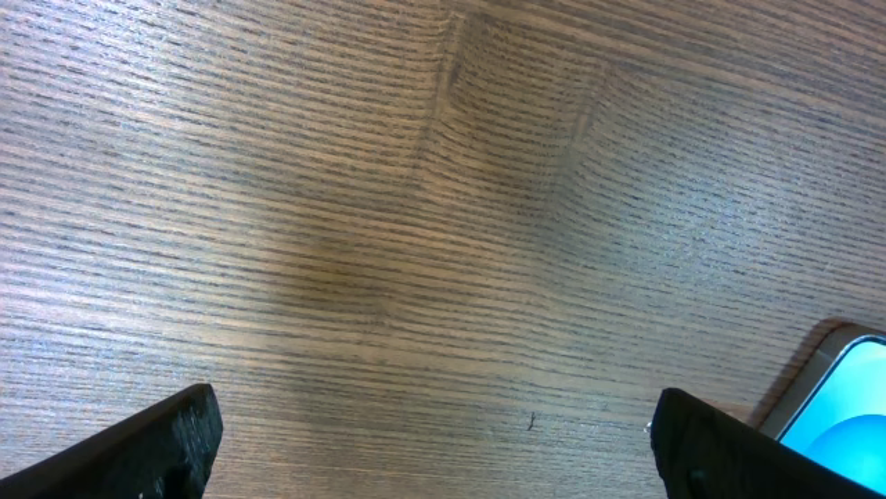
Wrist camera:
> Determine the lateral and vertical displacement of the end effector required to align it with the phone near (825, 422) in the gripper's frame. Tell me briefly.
Move the gripper 134 mm right and 50 mm down.
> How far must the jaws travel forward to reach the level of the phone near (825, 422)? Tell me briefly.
That'd be 43 mm.
